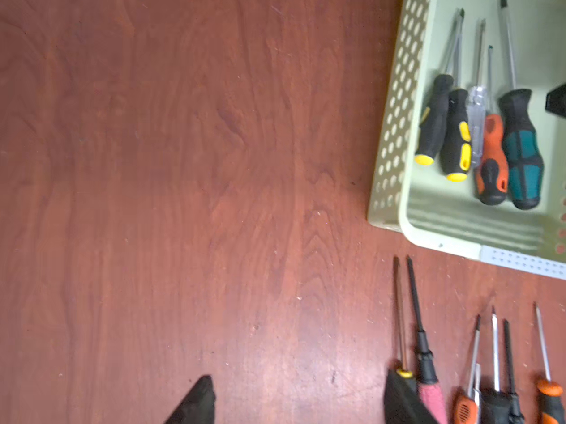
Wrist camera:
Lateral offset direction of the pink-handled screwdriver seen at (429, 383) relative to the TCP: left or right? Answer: Right, as far as I can tell.
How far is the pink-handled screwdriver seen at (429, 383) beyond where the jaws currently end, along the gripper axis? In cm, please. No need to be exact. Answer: Still 11 centimeters.
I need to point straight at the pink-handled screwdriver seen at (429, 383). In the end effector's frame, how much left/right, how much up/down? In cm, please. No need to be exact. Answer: The gripper should go 11 centimeters to the right and 17 centimeters down.
